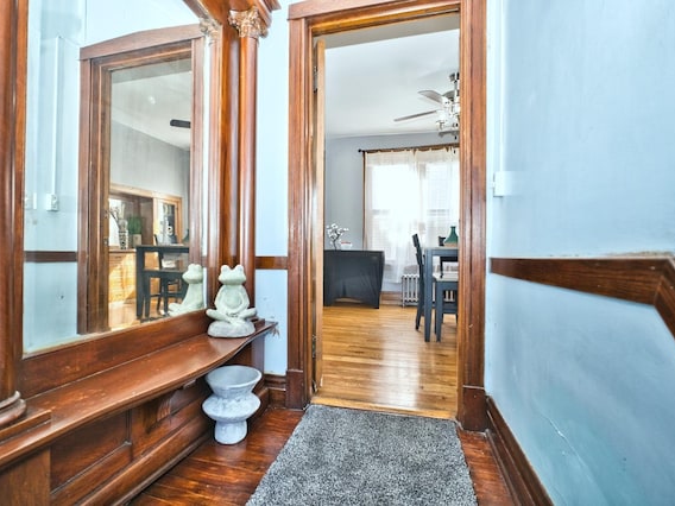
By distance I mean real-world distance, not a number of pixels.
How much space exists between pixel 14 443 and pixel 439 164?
547 cm

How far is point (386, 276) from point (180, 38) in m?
4.49

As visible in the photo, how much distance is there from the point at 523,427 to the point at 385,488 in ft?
1.72

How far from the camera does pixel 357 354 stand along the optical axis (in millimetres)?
2726

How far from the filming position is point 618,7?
68 centimetres

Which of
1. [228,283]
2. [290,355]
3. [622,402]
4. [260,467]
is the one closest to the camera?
[622,402]

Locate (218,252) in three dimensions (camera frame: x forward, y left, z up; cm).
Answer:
(169, 62, 0)

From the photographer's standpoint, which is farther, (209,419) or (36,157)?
(209,419)

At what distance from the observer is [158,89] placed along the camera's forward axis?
55.6 inches

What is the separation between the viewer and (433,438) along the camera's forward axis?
1.53 meters

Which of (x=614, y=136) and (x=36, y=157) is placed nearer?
(x=614, y=136)

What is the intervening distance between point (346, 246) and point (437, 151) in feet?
6.82

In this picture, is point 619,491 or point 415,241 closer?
point 619,491

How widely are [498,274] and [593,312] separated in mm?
770

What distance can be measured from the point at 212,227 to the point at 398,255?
4.14 m

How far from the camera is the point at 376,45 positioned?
3.10 metres

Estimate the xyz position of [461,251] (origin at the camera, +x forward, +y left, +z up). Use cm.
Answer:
(169, -62, 1)

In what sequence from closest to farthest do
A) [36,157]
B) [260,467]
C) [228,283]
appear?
[36,157], [260,467], [228,283]

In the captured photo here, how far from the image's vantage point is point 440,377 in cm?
227

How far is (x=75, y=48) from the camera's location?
1029mm

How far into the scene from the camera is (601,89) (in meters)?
0.73

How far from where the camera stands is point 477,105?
165 cm

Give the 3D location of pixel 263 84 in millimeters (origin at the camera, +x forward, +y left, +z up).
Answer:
(1892, 433, 970)
